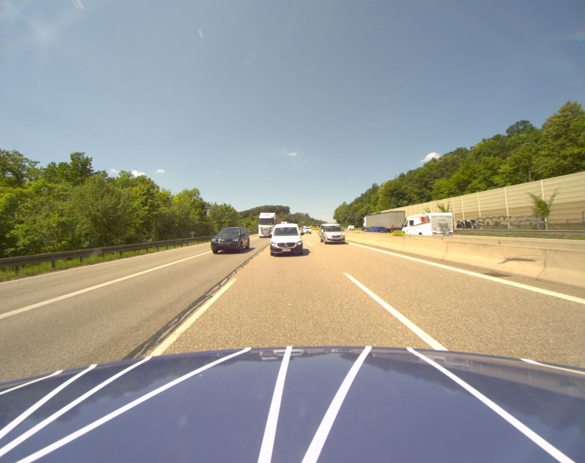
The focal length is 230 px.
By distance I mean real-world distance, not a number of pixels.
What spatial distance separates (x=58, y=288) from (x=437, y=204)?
48.6 metres

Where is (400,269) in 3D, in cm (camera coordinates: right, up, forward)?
(386, -136, 847)

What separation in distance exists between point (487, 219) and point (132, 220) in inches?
1676

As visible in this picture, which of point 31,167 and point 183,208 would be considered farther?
point 31,167

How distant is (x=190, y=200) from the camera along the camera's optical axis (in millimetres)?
44940

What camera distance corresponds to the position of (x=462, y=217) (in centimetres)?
2129

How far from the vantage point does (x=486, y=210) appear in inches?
1250

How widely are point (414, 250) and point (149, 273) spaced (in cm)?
1205

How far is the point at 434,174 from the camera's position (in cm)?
7997

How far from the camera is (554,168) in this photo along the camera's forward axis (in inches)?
1015

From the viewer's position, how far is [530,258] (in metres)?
6.23

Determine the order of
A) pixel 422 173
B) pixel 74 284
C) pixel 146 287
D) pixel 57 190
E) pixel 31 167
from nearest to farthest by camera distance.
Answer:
1. pixel 146 287
2. pixel 74 284
3. pixel 57 190
4. pixel 31 167
5. pixel 422 173

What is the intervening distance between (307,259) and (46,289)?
962cm

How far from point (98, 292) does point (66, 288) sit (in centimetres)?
142

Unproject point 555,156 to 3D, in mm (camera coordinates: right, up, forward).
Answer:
(28227, 8021, 25563)

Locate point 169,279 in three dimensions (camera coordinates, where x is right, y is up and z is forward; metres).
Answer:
(-4.28, -1.65, 8.07)

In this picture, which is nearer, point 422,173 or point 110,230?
point 110,230

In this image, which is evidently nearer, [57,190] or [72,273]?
[72,273]

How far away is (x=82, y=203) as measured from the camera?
710 inches

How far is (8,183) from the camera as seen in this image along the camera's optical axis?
28.3m

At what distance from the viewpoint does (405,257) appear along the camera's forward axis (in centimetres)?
1158

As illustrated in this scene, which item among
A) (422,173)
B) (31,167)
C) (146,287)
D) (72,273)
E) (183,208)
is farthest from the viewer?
(422,173)

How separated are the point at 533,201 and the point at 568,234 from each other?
19.3 feet
